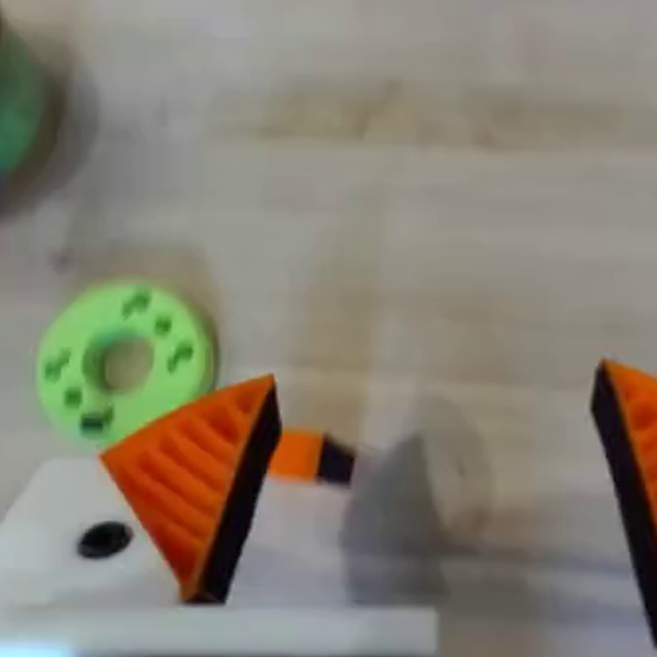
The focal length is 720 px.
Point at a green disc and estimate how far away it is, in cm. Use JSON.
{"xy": [125, 316], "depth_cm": 37.2}
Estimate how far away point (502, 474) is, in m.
0.358
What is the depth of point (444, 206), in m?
0.396
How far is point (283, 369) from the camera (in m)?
0.379
